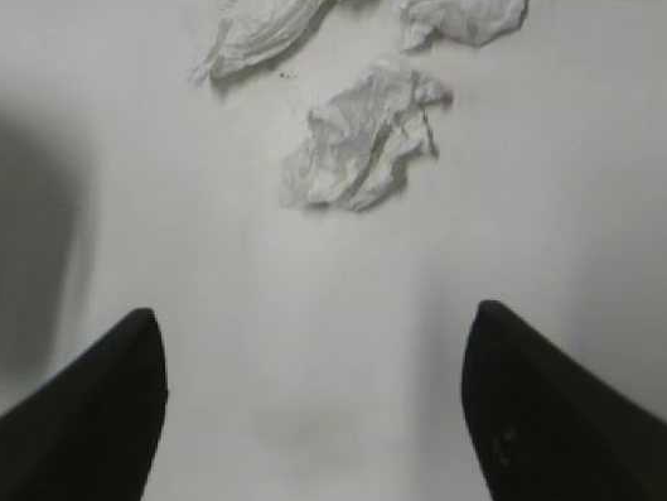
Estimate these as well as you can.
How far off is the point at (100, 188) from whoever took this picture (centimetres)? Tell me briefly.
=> From where the picture was taken, the point at (100, 188) is about 28.2 centimetres away.
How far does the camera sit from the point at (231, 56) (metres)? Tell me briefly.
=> The range from the camera to the point at (231, 56) is 0.256 metres.
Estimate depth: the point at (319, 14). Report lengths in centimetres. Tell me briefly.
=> The point at (319, 14) lies at roughly 26.1 centimetres from the camera.
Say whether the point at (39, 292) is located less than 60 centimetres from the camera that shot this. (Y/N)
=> Y
